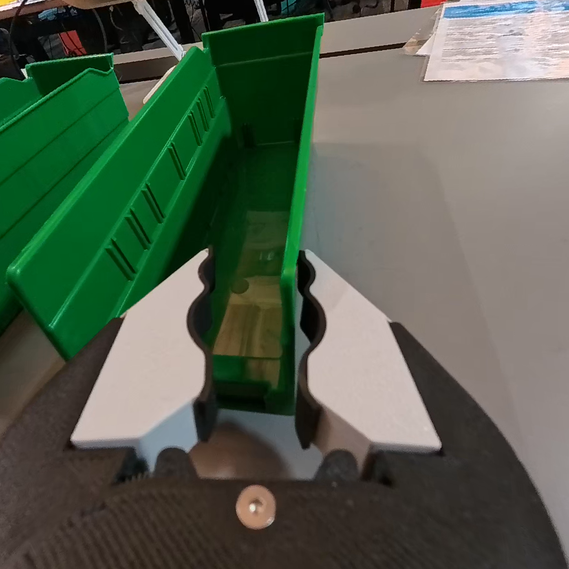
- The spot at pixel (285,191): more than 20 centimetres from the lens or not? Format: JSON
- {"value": true}
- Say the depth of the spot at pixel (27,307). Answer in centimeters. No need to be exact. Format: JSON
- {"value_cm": 12}
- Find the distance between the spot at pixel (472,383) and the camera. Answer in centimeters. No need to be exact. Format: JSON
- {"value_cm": 17}
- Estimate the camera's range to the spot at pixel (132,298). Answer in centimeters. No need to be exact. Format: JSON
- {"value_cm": 17}
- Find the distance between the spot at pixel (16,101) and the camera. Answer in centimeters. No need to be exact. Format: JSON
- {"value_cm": 29}
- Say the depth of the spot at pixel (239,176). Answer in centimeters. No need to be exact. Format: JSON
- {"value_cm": 31}
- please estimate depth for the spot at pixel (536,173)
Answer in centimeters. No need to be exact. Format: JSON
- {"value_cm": 27}
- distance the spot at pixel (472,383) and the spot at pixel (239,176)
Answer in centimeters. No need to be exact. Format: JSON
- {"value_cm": 25}
